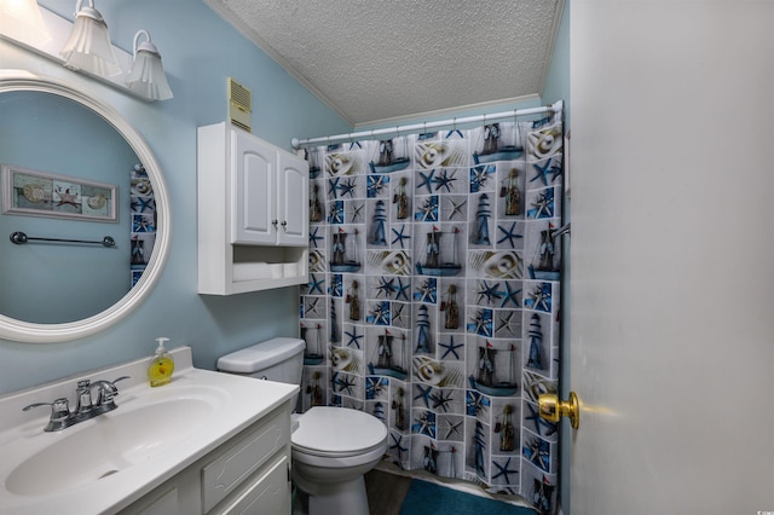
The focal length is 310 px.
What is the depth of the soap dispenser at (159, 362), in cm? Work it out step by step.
Edge pixels: (160, 337), (160, 386)
Real span ≈ 18.2 cm
Span in the image = 386 - 337 = 49 px
Depth = focal length × real span / span in the image = 310 × 18.2 / 49 = 115.1 cm
